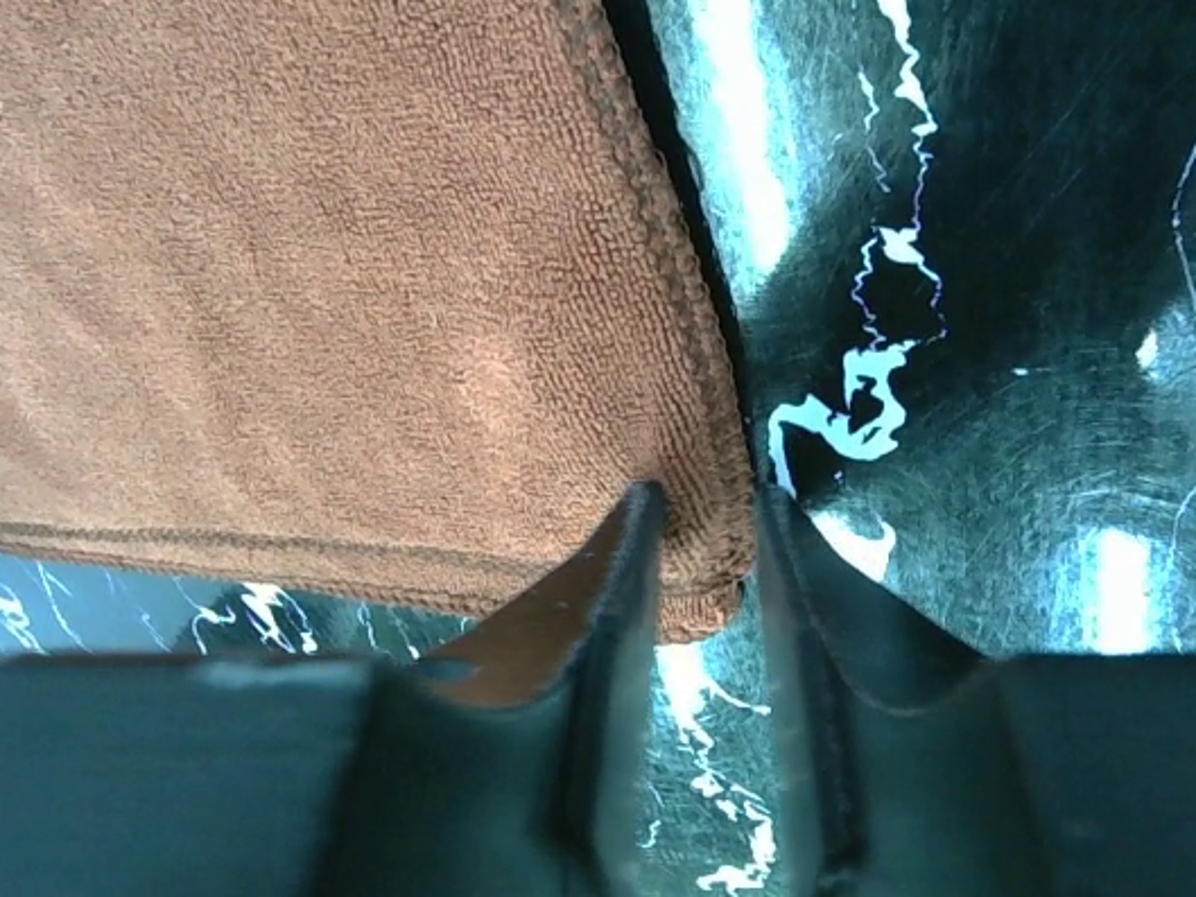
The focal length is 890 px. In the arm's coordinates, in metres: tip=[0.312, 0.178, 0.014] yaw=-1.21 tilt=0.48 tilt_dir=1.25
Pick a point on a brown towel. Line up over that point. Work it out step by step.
Brown towel: pixel (353, 319)
Where the gripper would land: (706, 506)
Offset right in the picture ≈ -0.065 m
Offset up in the picture ≈ 0.025 m
Picture right, in the arm's axes = (cos(yaw), sin(yaw)) = (cos(-1.21), sin(-1.21)) = (0.353, -0.936)
Picture up, in the arm's axes = (-sin(yaw), cos(yaw)) = (0.936, 0.353)
Move = offset right × picture right + offset up × picture up = -0.065 × (0.353, -0.936) + 0.025 × (0.936, 0.353) = (0.000, 0.070) m
New position = tip + move = (0.312, 0.178) + (0.000, 0.070) = (0.312, 0.248) m
Distance to move = √(0.000² + 0.070²) = 0.070 m
Already lined up (within 0.02 m)? 0.070 ≥ 0.02, so no
